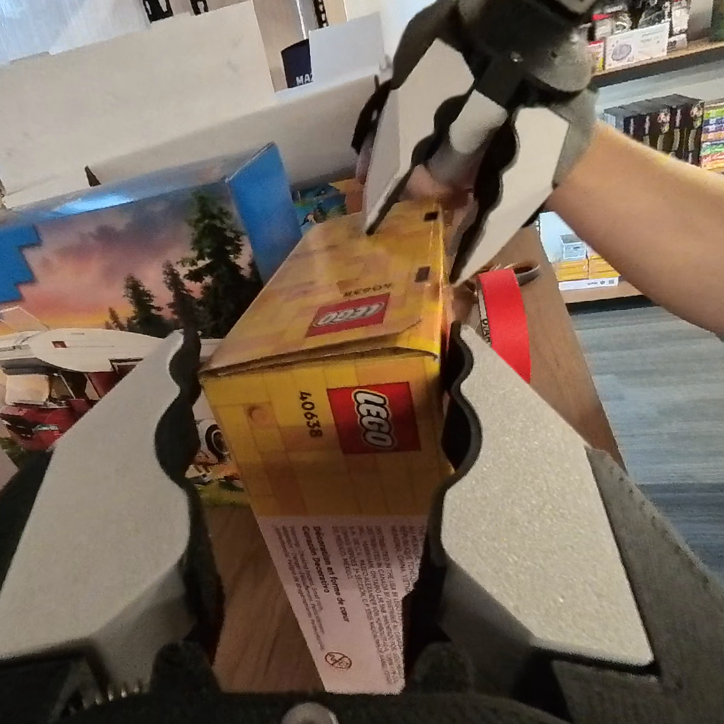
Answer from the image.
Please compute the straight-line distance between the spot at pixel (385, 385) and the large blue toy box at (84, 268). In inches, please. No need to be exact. 9 in
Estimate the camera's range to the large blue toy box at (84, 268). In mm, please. 270 mm
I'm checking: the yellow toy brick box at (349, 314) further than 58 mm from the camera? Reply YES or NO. YES
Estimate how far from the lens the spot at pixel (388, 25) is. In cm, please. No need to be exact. 290 cm
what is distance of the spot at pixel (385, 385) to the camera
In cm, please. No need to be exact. 12 cm
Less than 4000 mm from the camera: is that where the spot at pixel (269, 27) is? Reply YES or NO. YES
